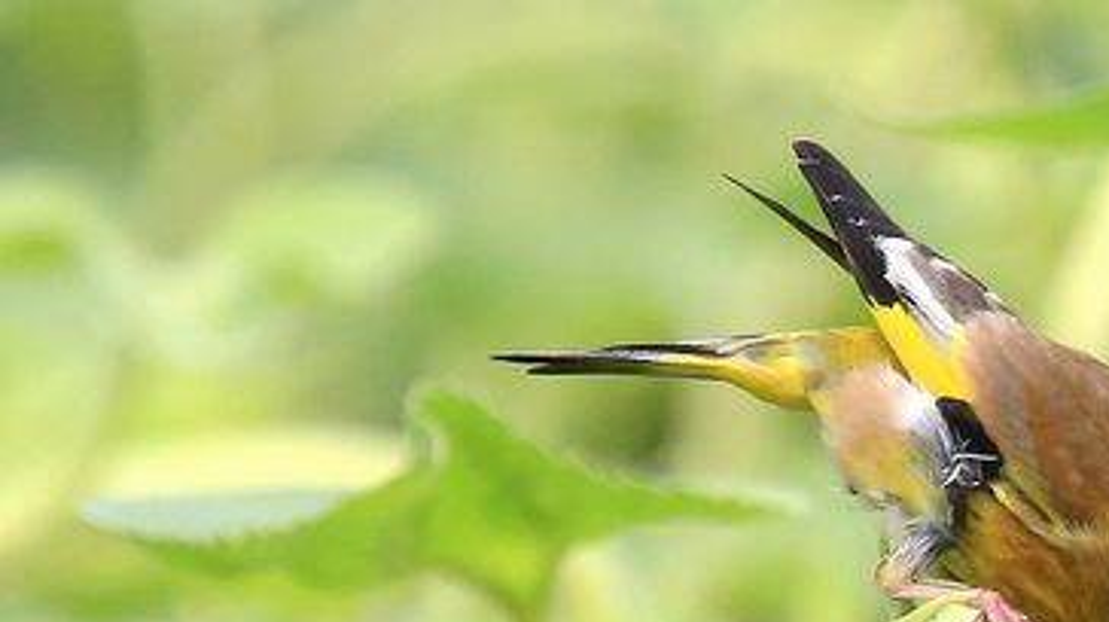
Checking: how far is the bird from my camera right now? 86.9 centimetres.
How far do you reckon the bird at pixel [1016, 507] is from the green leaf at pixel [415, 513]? 16.3 centimetres.
